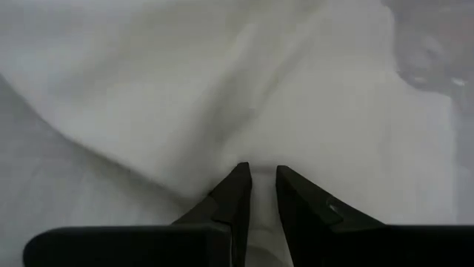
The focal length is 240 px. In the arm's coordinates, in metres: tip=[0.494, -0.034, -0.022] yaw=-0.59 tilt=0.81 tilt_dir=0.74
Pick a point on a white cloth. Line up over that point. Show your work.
White cloth: at (191, 86)
Going straight down, the gripper lands at: (261, 178)
Gap right in the image ≈ -0.035 m
Gap up in the image ≈ 0.038 m
Image right, in the arm's axes = (cos(yaw), sin(yaw)) = (cos(-0.59), sin(-0.59)) = (0.831, -0.556)
Image up, in the arm's axes = (-sin(yaw), cos(yaw)) = (0.556, 0.831)
Move = gap right × image right + gap up × image up = -0.035 × (0.831, -0.556) + 0.038 × (0.556, 0.831) = (-0.008, 0.051) m
Goal = tip + move = (0.494, -0.034) + (-0.008, 0.051) = (0.486, 0.017) m
Distance to move = √((-0.008)² + 0.051²) = 0.052 m
Lined up already (within 0.02 m)? 0.052 ≥ 0.02, so no
